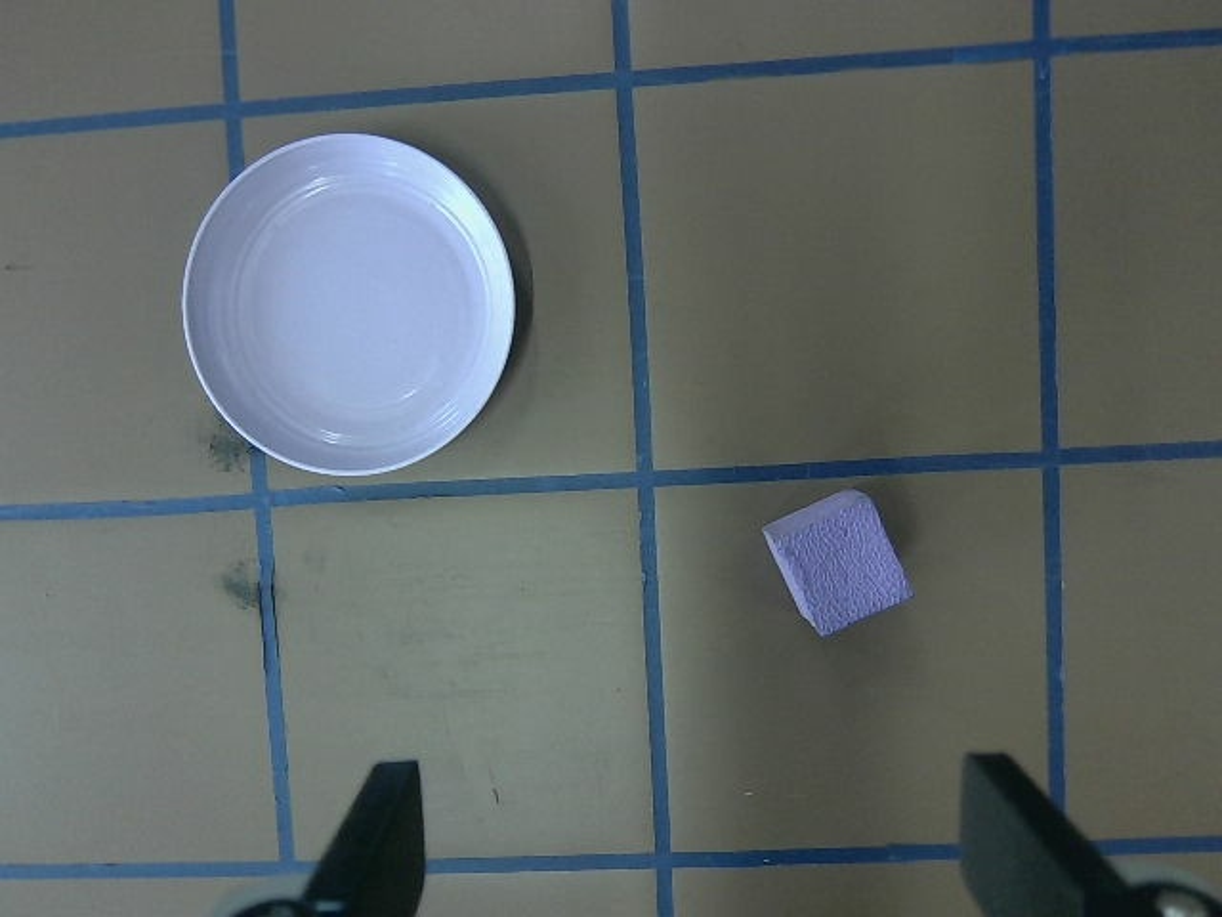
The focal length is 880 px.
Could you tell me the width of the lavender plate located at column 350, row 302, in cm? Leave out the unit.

19.7

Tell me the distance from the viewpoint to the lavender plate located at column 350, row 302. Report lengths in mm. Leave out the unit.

539

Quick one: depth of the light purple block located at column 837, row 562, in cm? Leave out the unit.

47.2

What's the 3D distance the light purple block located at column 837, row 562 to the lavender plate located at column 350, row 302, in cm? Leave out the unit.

32.5

